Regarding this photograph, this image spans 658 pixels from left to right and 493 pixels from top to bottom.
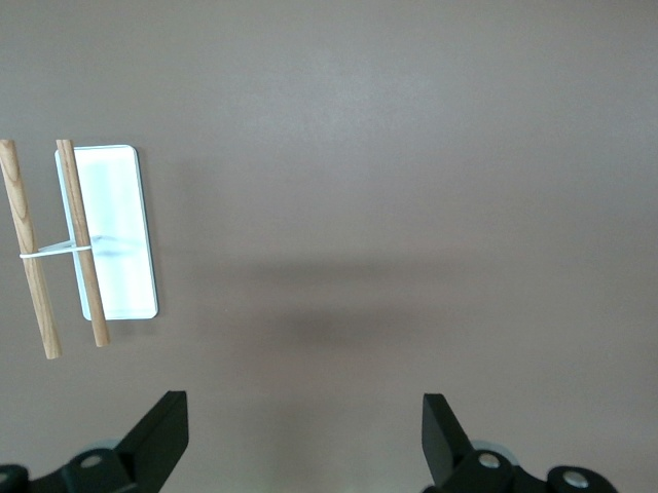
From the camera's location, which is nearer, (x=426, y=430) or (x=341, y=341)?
(x=426, y=430)

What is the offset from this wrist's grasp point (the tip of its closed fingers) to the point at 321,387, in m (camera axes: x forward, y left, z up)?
(0.432, 0.006, -0.143)

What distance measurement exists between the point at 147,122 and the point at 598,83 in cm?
57.9

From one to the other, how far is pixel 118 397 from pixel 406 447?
0.452m

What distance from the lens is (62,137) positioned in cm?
52.7

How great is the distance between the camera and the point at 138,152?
529mm

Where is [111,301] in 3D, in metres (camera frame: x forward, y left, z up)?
(0.573, 0.320, -0.073)

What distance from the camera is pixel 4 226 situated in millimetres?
556

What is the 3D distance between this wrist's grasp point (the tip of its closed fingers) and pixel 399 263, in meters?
0.404

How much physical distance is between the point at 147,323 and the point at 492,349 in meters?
0.506

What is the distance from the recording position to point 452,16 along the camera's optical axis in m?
0.483

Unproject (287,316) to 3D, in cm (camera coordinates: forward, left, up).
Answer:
(57.4, 6.4, -9.5)

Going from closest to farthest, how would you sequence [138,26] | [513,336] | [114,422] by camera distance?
[138,26], [513,336], [114,422]

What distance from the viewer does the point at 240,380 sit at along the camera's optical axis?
598mm

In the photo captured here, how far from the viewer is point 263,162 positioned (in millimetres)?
527

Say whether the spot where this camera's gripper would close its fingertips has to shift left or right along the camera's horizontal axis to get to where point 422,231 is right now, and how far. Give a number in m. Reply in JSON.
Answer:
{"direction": "right", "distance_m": 0.132}

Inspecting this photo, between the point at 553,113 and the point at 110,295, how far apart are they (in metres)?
0.652

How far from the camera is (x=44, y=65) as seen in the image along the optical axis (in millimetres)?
508

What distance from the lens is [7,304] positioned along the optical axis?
0.582m

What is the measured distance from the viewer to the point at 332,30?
49.0 centimetres

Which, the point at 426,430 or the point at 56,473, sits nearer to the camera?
the point at 56,473

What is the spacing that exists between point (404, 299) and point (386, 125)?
0.238 metres

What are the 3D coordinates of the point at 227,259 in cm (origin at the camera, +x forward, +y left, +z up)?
(55.8, 14.6, -1.2)

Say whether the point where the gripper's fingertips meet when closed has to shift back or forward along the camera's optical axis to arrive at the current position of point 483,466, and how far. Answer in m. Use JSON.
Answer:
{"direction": "back", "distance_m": 0.063}

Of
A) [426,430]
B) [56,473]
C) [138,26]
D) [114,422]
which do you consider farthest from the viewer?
[114,422]

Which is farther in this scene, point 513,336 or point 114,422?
point 114,422

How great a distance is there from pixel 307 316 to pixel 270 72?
0.331m
